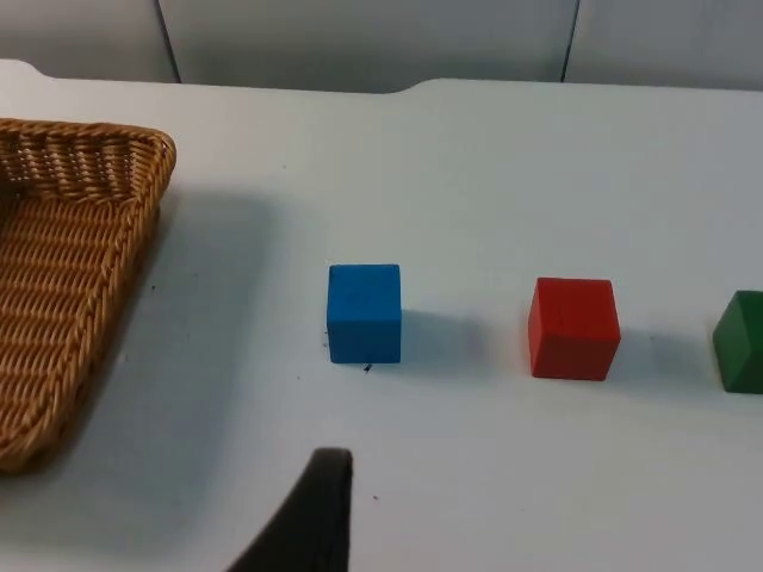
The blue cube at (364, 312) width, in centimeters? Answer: 4.8 cm
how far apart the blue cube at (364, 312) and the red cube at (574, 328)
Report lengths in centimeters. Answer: 13.4 cm
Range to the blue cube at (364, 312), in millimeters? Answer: 469 mm
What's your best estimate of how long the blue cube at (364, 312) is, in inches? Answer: 2.7 in
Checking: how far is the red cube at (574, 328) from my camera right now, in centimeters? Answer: 46.2 cm
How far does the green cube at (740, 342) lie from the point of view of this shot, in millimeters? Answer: 465 mm
